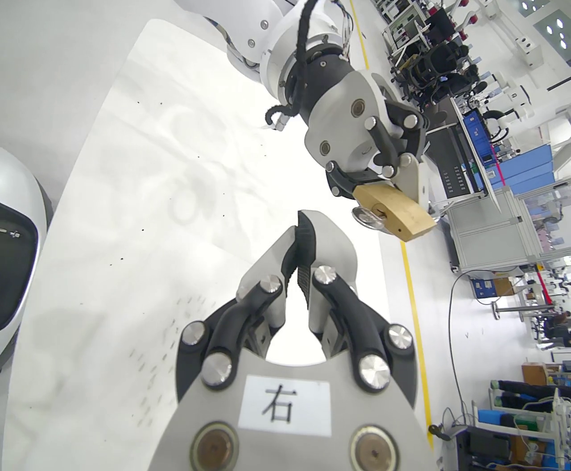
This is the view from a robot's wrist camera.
Input: What's the distance from my viewpoint to pixel (123,82)?
Output: 30.3 centimetres
Input: For this image, is pixel (82,223) less than 40 centimetres away from the camera? Return a boolean.
Output: true
Input: Camera distance of pixel (282,171)?
Output: 43.3 centimetres
Input: What distance is pixel (343,289) from the camera at?
Output: 8.1 centimetres
Input: depth of pixel (504,284)
Output: 273.1 centimetres
Input: Calculate the distance from pixel (178,63) to pixel (82,223).
Output: 32.7 centimetres
Input: How far from the camera would you say pixel (478,93) is?
Output: 352.6 centimetres
